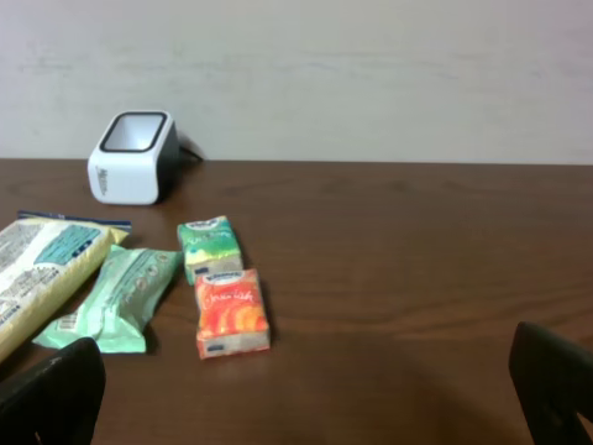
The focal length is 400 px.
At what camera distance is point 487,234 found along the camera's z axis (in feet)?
1.428

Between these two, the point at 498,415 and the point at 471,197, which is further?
the point at 471,197

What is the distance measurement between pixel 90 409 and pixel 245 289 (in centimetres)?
22.5

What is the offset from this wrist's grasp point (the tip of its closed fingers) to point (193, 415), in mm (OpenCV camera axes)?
(-67, 92, 166)

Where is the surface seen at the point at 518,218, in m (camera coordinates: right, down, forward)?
(0.257, -0.005, 0.462)

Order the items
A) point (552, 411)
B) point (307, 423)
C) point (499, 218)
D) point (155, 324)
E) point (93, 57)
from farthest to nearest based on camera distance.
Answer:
point (93, 57)
point (499, 218)
point (155, 324)
point (307, 423)
point (552, 411)

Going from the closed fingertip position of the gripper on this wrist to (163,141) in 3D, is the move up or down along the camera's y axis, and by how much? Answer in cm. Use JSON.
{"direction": "up", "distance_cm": 13.6}

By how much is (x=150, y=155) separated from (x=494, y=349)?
0.412m

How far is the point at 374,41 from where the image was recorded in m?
0.521

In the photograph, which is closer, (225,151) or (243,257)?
(243,257)

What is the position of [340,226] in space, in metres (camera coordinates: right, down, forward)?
(0.049, 0.005, 0.453)

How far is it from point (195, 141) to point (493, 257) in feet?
1.439

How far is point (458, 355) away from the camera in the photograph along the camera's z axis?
0.978ft

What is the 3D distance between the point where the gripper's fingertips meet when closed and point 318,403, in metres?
0.193

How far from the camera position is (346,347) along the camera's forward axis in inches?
12.08

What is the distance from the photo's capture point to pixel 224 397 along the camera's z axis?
0.272 meters

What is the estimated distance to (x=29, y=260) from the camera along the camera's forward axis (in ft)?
1.155

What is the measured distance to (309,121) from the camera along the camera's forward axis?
582mm

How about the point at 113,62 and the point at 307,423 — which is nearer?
the point at 307,423

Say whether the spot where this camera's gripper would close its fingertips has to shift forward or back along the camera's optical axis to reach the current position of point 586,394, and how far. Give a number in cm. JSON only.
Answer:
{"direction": "back", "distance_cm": 2.3}

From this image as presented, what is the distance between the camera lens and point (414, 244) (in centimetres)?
42.2

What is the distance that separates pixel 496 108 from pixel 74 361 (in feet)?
1.972

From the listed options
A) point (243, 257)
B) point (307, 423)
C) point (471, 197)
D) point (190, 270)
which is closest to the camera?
point (307, 423)

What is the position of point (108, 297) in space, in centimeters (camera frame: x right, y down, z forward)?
(-14.4, 5.7, 30.4)

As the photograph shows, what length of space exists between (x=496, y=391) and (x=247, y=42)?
48.5cm

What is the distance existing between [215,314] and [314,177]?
0.312m

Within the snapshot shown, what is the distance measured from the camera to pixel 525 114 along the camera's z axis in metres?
0.555
